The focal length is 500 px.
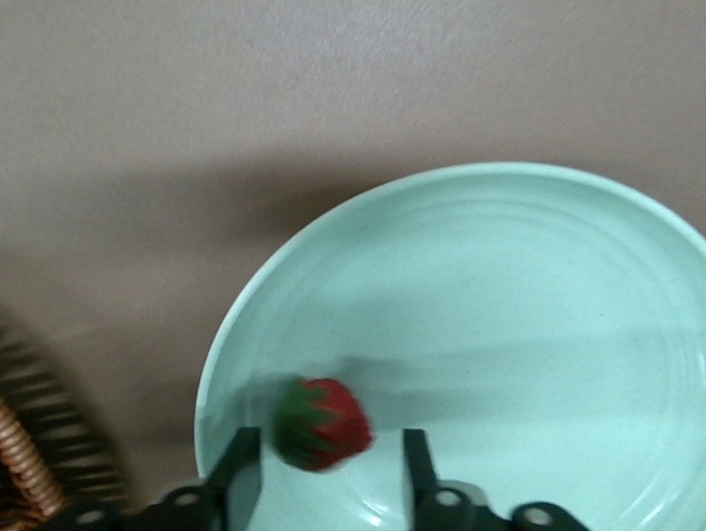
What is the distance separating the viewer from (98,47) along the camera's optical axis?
0.519ft

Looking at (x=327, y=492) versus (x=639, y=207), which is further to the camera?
(x=327, y=492)

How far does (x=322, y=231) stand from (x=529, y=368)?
9.6 centimetres

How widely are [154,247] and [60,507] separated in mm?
93

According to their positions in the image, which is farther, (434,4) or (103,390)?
(103,390)

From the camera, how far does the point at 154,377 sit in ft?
0.629

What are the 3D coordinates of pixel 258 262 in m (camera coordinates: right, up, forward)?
(-0.033, 0.001, 0.179)

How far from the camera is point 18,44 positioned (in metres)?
0.158

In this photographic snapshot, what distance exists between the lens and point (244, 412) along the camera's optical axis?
0.592 ft

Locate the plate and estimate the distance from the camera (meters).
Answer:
(550, 326), 0.180 meters

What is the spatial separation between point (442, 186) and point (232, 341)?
0.084 metres

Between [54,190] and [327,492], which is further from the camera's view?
[327,492]

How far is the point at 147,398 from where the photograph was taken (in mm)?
194

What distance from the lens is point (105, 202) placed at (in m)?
0.172

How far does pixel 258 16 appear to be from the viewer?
15.6 cm

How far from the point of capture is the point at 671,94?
163 mm

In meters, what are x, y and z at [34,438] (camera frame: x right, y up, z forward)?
(-0.126, -0.068, 0.197)

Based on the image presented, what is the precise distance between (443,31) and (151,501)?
0.213 meters
